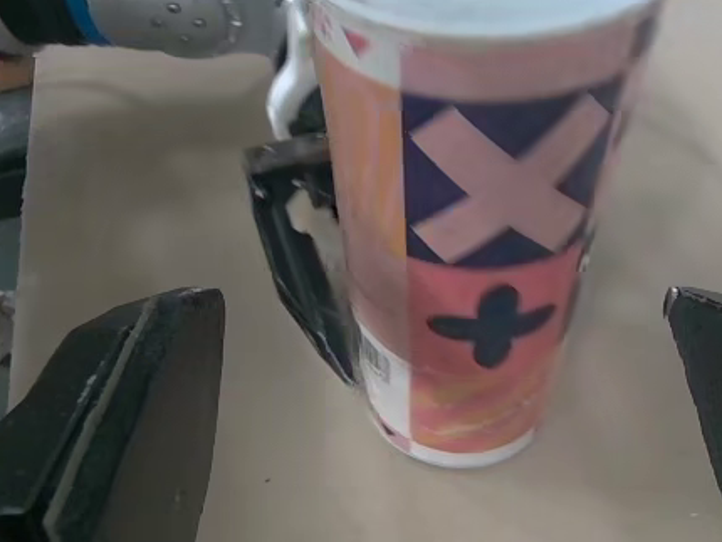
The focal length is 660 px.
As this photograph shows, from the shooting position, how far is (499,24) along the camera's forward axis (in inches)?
3.80

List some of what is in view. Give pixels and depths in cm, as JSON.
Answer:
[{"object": "tube", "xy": [489, 178], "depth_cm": 11.4}]

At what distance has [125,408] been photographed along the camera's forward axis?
6.5 cm

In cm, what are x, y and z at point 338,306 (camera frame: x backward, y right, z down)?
(-19.8, -0.7, 1.1)

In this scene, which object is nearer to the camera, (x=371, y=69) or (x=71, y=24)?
(x=371, y=69)

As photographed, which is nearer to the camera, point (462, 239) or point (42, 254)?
point (462, 239)

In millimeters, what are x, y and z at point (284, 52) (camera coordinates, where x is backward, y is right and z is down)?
(-252, -30, -84)

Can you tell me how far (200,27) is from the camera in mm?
256

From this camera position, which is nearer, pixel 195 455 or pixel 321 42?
pixel 195 455

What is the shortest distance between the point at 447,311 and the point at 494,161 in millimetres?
41

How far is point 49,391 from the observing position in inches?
2.61

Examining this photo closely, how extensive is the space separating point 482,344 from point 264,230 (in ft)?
0.247

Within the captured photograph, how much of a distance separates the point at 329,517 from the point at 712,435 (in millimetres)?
127

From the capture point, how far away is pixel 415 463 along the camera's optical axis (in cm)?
19.9

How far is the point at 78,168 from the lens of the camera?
29.6 centimetres

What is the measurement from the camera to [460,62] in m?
0.099

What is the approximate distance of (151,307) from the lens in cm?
8.0
